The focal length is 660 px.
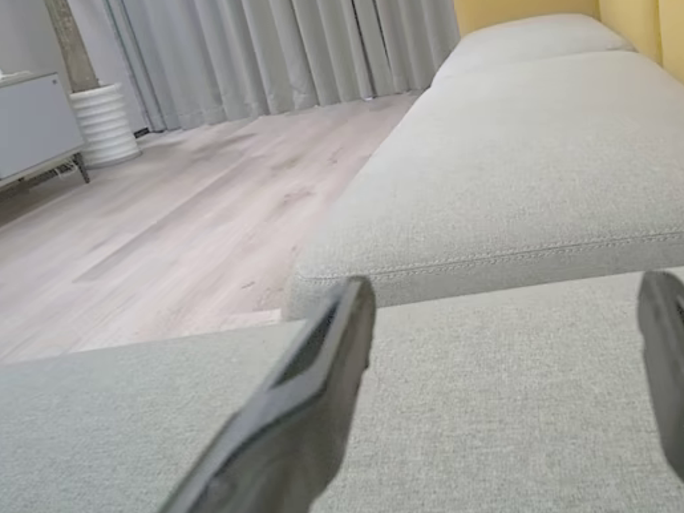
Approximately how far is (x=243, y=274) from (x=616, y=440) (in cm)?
144.4

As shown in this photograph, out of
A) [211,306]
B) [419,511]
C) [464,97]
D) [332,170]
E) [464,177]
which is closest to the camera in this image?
[419,511]

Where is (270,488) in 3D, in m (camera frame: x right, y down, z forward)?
(-0.007, 0.024, 0.073)

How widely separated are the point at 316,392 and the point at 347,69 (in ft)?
12.517

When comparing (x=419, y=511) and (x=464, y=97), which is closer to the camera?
(x=419, y=511)

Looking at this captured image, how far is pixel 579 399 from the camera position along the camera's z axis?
294 millimetres

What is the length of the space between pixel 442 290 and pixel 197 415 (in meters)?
0.287

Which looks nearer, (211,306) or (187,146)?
(211,306)

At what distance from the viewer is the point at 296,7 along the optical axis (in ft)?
12.120

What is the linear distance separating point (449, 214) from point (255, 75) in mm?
3442

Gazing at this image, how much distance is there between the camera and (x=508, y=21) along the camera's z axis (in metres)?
2.655

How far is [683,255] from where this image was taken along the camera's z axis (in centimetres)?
53.6

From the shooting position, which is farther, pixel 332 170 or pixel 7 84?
pixel 7 84

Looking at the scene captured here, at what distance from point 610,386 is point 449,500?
0.098 m

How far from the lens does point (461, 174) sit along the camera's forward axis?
73.9cm

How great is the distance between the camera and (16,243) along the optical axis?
2.459 metres

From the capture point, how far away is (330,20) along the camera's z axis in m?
3.667

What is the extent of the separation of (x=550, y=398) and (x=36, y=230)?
8.356 ft

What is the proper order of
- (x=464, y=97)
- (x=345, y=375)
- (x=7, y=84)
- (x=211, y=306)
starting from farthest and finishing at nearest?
(x=7, y=84) > (x=211, y=306) > (x=464, y=97) > (x=345, y=375)

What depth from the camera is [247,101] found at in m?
3.984

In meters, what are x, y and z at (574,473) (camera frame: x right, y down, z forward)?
(0.093, 0.089, 0.253)

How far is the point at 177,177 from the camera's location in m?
2.885

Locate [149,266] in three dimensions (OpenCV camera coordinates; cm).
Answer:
(-49.5, 2.5, 189.6)
